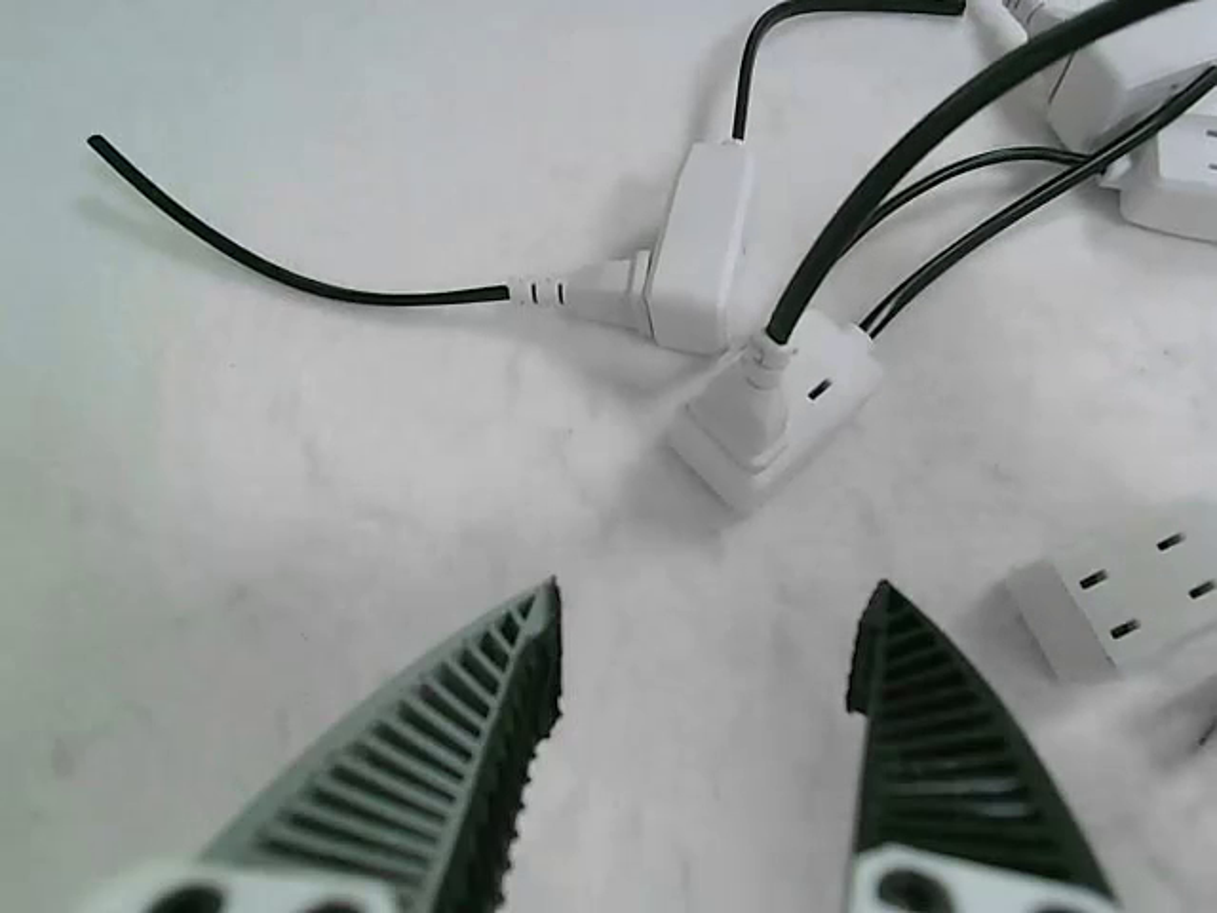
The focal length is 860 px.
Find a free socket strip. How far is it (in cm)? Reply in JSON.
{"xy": [1113, 600], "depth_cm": 19.0}
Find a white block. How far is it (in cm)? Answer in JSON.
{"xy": [702, 250], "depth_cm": 21.3}
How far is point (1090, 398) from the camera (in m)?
0.23
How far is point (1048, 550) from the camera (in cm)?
21.1
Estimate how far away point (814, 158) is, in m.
0.26
